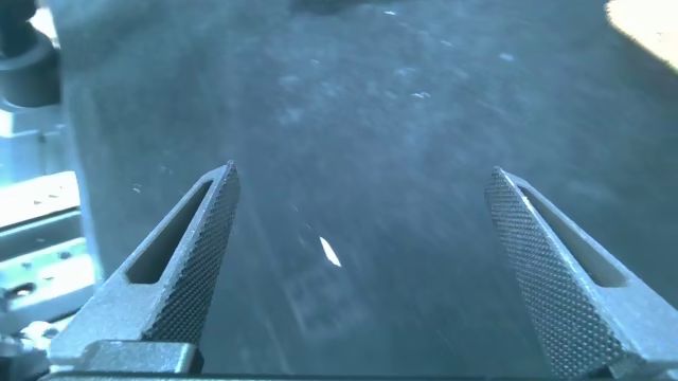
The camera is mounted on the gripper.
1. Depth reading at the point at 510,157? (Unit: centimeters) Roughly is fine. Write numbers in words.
Twenty-five centimetres
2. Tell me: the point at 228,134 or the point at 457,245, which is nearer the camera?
The point at 457,245
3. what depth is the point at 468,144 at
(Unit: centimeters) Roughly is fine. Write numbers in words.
Twenty-six centimetres
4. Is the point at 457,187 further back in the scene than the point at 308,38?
Nope
